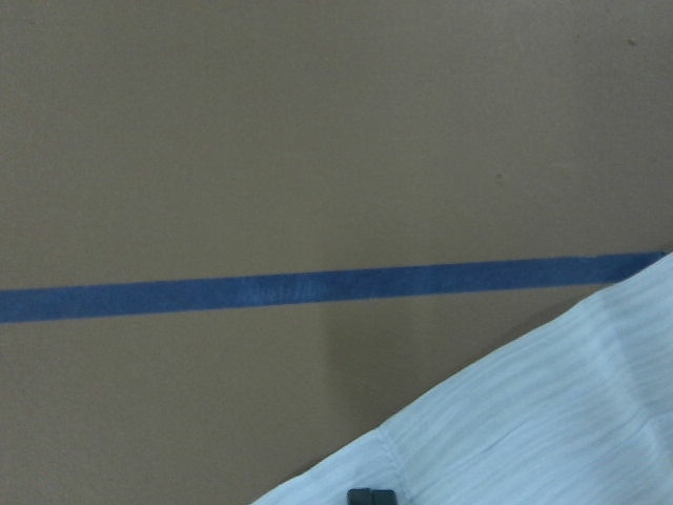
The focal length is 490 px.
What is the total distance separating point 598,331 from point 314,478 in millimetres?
109

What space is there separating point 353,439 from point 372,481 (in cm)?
1.5

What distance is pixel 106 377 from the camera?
154 millimetres

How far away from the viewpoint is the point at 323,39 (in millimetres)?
164

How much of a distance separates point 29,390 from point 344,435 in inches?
3.92

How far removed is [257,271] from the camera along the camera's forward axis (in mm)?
160

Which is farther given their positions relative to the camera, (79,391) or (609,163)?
(609,163)

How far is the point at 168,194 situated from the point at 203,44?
5.0cm

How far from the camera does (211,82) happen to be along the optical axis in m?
0.160

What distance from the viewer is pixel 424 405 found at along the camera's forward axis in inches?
6.41

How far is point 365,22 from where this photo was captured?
0.544 ft

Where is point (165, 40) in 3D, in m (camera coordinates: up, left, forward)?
(0.070, 0.056, 0.158)

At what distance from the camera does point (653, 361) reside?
6.72 inches

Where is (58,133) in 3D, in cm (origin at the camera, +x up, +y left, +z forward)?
(3.9, 8.8, 15.4)

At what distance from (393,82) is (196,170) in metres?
0.072

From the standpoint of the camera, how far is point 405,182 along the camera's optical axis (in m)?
0.166

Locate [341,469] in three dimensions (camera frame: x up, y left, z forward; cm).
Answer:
(-7.0, -0.1, 15.9)

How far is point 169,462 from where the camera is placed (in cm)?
15.5

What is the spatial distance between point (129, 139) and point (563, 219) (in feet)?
0.486
